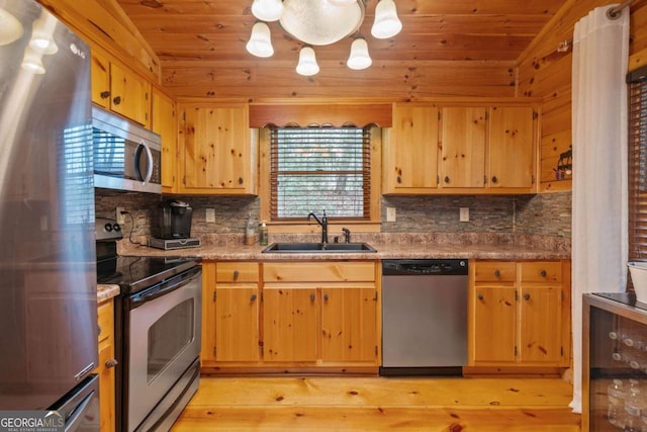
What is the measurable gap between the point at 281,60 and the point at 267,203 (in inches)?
50.2

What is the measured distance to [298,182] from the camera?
2.81m

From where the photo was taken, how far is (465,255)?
2094mm

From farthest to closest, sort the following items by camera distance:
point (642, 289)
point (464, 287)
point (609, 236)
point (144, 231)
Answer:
point (144, 231)
point (464, 287)
point (609, 236)
point (642, 289)

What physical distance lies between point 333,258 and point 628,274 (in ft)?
5.63

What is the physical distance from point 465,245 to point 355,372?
4.51 feet

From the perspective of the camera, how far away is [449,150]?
7.95 feet

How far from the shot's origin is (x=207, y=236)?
2699 mm

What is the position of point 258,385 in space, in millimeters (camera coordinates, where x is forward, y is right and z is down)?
(2104, -451, 1176)

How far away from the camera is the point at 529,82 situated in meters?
2.57

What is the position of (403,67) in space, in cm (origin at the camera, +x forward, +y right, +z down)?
(268, 71, -131)

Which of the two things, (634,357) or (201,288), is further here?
(201,288)

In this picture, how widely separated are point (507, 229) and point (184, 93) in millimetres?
3149

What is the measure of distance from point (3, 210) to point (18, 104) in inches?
10.0

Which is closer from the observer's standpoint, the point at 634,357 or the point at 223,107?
the point at 634,357

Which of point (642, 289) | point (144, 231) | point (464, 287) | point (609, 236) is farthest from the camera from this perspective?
point (144, 231)

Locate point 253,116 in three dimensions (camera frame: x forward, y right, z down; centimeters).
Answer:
(244, -56, -79)

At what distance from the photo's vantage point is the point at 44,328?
82 centimetres

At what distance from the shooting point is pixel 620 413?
1.28 m

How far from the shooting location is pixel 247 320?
83.7 inches

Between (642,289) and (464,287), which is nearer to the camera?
(642,289)

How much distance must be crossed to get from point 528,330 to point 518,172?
1.19m

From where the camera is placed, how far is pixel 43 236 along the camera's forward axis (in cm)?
80
